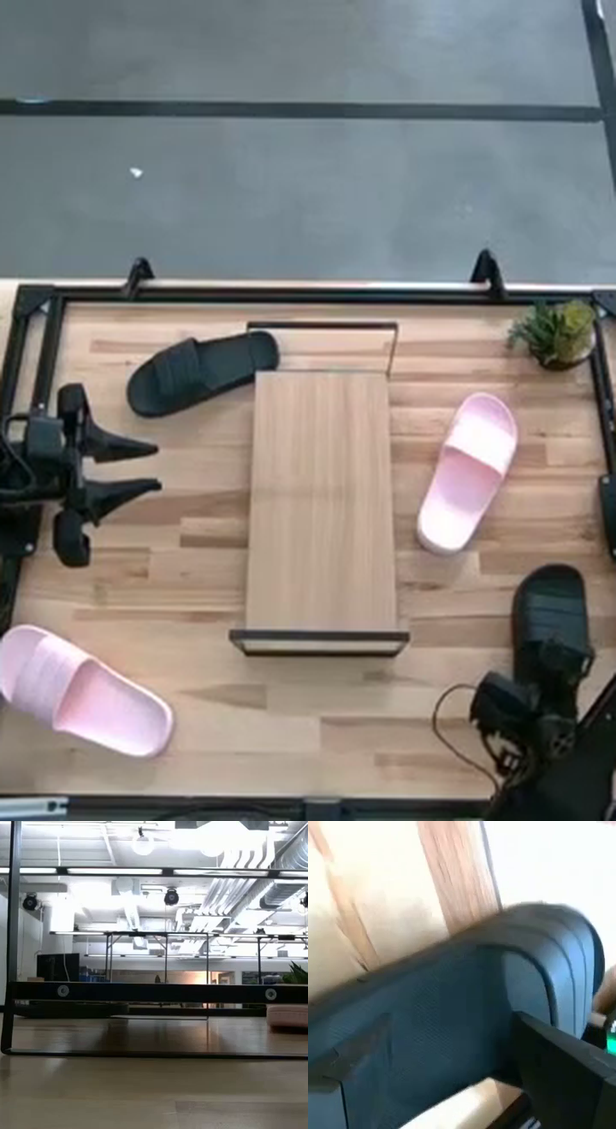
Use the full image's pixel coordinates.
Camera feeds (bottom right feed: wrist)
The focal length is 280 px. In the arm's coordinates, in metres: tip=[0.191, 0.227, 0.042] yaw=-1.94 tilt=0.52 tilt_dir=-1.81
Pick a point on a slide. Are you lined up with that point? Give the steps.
Slide: at (434, 1018)
Going straight down, the gripper lands at: (427, 1001)
Gap right in the picture ≈ 0.002 m
Gap up in the picture ≈ -0.008 m
Picture right, in the arm's axes = (cos(yaw), sin(yaw)) = (cos(-1.94), sin(-1.94)) = (-0.361, -0.933)
Picture up, in the arm's axes = (-sin(yaw), cos(yaw)) = (0.933, -0.361)
Move = gap right · picture right + gap up · picture up = 0.002 · (-0.361, -0.933) + (-0.008) · (0.933, -0.361) = (-0.008, 0.001) m
New position = tip + move = (0.191, 0.227) + (-0.008, 0.001) = (0.183, 0.228) m
Distance to move = √((-0.008)² + 0.001²) = 0.008 m
Lined up (within 0.02 m)? 0.008 < 0.02, so yes
